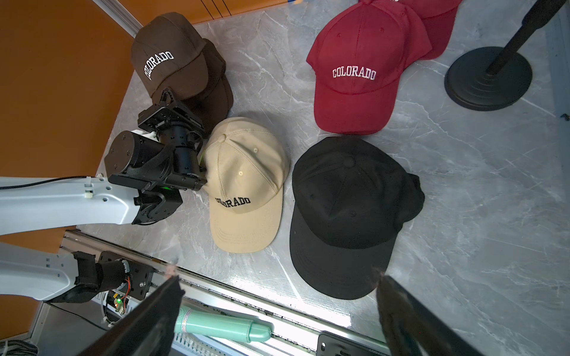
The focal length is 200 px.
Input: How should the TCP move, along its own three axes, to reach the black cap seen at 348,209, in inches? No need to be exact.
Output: Right by 4 in, down by 3 in and forward by 6 in
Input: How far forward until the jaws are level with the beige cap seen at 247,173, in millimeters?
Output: 266 mm
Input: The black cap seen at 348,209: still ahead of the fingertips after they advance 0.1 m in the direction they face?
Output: Yes
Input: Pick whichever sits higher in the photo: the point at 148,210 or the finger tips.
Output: The point at 148,210
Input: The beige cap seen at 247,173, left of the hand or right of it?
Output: Left
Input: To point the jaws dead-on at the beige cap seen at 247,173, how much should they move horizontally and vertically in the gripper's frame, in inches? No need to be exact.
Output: Left by 2 in and down by 3 in
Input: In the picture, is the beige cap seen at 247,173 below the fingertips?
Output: No
